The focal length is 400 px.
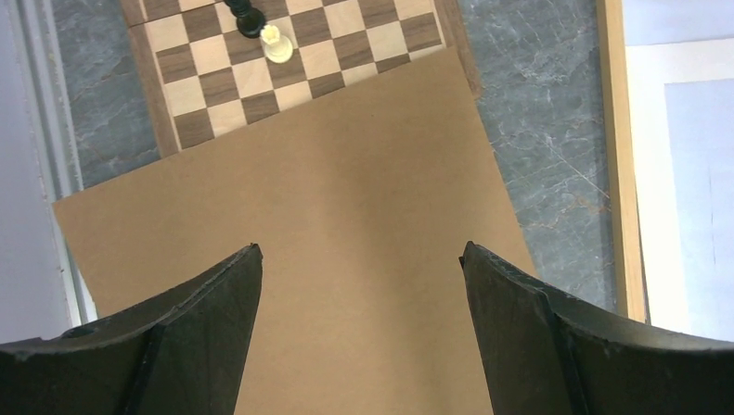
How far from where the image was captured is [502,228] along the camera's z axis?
360mm

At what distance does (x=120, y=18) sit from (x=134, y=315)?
40.2 centimetres

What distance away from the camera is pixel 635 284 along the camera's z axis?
1.194 ft

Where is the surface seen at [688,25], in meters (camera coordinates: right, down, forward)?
(0.306, -0.173, 0.376)

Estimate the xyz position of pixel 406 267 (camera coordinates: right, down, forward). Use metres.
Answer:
(0.036, 0.053, 0.361)

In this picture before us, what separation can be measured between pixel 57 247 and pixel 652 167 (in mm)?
591

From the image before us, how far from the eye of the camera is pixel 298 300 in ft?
1.185

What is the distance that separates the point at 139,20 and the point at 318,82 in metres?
0.169

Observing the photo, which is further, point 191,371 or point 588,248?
point 588,248

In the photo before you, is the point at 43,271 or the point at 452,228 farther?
the point at 43,271

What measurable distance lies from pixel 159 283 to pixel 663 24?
52.6cm

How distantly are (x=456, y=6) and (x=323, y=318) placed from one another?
30.2cm

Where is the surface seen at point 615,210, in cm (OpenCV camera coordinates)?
(23.2, 0.3, 37.2)

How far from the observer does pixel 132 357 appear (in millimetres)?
67

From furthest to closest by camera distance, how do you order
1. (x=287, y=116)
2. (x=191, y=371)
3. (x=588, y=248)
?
(x=588, y=248) > (x=287, y=116) > (x=191, y=371)

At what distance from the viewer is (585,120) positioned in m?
0.377

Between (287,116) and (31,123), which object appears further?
(31,123)

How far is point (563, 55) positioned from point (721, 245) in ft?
0.767

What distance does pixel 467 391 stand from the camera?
369 millimetres

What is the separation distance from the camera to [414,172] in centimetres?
35.5

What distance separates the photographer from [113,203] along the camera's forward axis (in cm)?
35.3

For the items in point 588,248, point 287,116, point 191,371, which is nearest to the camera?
point 191,371

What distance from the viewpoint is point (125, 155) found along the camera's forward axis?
1.240 feet
